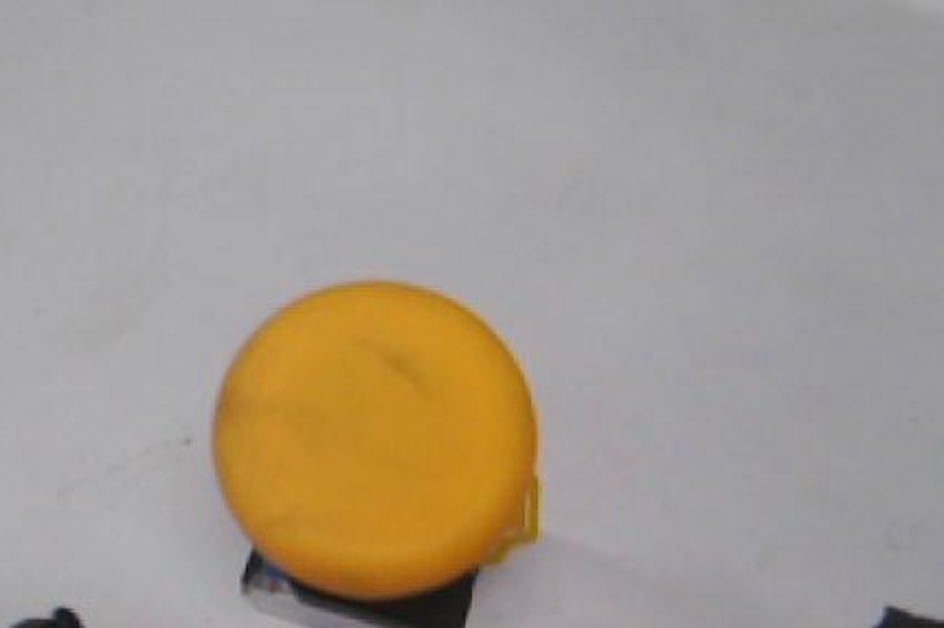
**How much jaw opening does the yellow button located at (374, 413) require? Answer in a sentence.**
Measured across, the yellow button located at (374, 413) comes to 37 mm.

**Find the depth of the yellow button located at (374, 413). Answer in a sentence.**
Looking through the camera, the yellow button located at (374, 413) is about 124 mm away.

